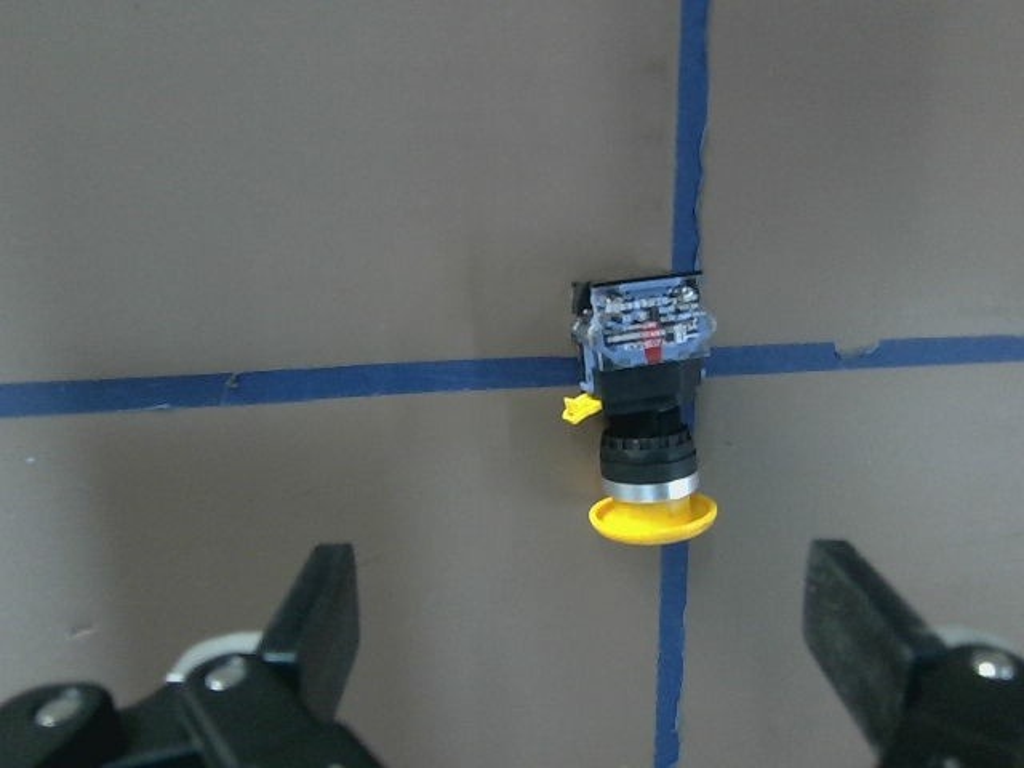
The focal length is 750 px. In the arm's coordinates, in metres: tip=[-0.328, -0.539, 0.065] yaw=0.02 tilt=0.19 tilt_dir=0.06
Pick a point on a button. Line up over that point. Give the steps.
Button: at (644, 410)
Where the gripper would land: (518, 452)
Gap right in the image ≈ 0.032 m
Gap up in the image ≈ 0.018 m
Image right, in the arm's axes = (cos(yaw), sin(yaw)) = (cos(0.02), sin(0.02)) = (1.000, 0.020)
Image up, in the arm's axes = (-sin(yaw), cos(yaw)) = (-0.020, 1.000)
Move = gap right × image right + gap up × image up = 0.032 × (1.000, 0.020) + 0.018 × (-0.020, 1.000) = (0.032, 0.019) m
New position = tip + move = (-0.328, -0.539) + (0.032, 0.019) = (-0.296, -0.520) m
Distance to move = √(0.032² + 0.019²) = 0.037 m
Already lined up (within 0.02 m)? 0.037 ≥ 0.02, so no
